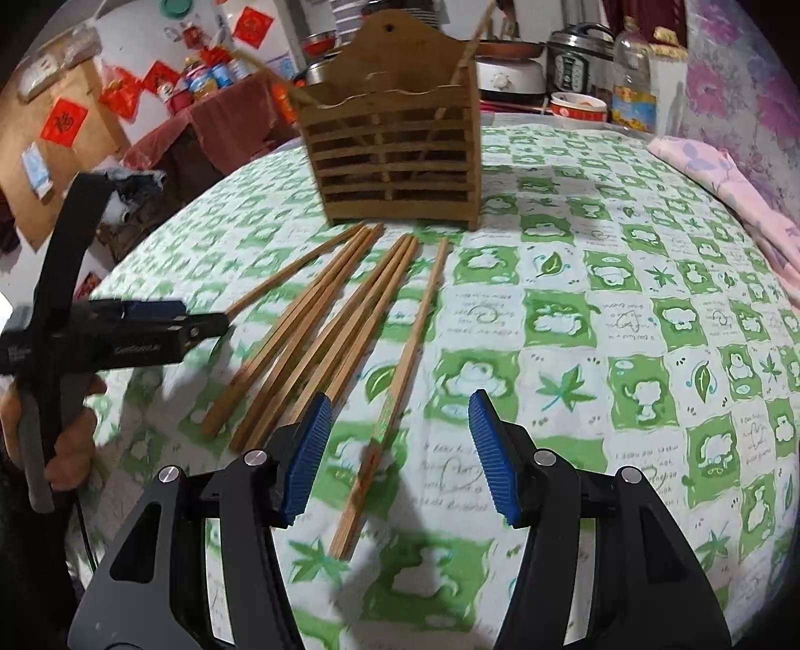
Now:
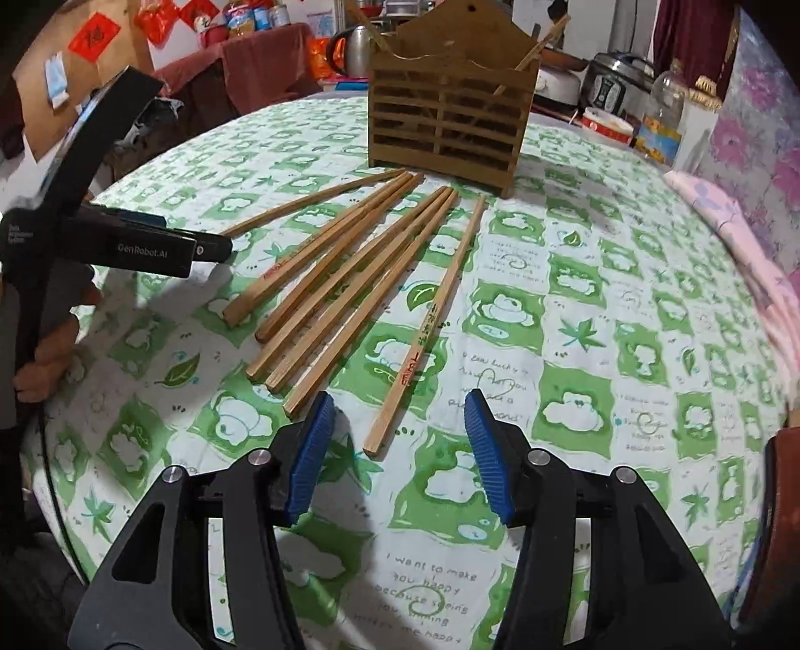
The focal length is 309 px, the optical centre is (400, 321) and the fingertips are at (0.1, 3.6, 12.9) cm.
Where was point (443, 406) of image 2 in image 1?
[404, 508]
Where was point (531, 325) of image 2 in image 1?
[504, 394]
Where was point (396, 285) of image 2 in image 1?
[354, 373]
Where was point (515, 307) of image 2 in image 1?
[485, 374]
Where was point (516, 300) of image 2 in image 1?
[486, 365]
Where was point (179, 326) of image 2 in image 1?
[170, 438]
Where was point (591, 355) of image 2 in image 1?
[577, 414]
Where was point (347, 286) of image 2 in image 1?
[307, 383]
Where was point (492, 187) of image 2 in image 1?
[457, 222]
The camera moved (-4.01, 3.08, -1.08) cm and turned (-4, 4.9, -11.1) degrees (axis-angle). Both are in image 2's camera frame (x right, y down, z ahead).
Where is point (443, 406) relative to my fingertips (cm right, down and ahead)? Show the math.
Match in image 1: (404, 508)
Lens distortion: large, but it has little effect on this depth
Without the rotation = (404, 508) rotated by (4, -4.9, 11.1) degrees = (345, 476)
Parallax in x = 345 − 443 = -98 px
Pixels from centre = 345 − 400 = -55 px
Depth = (focal length × move right − pixels from centre × move ahead) / parallax = (309 × (-4.01) − (-55) × (-1.08)) / (-98) = (-1239.09 − 59.4) / (-98) = -1298.49 / (-98) = 13.2 cm
Right of the camera = (x − centre x) × depth / focal length = (443 − 400) × 13.2 / 309 = 1.8 cm
Down from the camera = (y − centre y) × depth / focal length = (406 − 321) × 13.2 / 309 = 3.6 cm
Offset = (right, down, depth) − fingertips = (1.8, 3.6, 13.2) − (0.1, 3.6, 12.9) = (1.7, 0.0, 0.3) cm
Would closing now pinch that exact spot? yes
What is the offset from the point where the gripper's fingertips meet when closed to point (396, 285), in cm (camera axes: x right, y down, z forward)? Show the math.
Match in image 1: (354, 373)
Lens distortion: small
Without the rotation = (354, 373) rotated by (4, -4.9, 11.1) degrees = (320, 339)
Parallax in x = 320 − 396 = -76 px
Pixels from centre = 320 − 400 = -80 px
Depth = (focal length × move right − pixels from centre × move ahead) / parallax = (309 × (-4.01) − (-80) × (-1.08)) / (-76) = (-1239.09 − 86.4) / (-76) = -1325.49 / (-76) = 17.4 cm
Right of the camera = (x − centre x) × depth / focal length = (396 − 400) × 17.4 / 309 = -0.2 cm
Down from the camera = (y − centre y) × depth / focal length = (285 − 321) × 17.4 / 309 = -2.0 cm
Offset = (right, down, depth) − fingertips = (-0.2, -2.0, 17.4) − (0.1, 3.6, 12.9) = (-0.3, -5.6, 4.5) cm
Would closing now pinch that exact spot? no
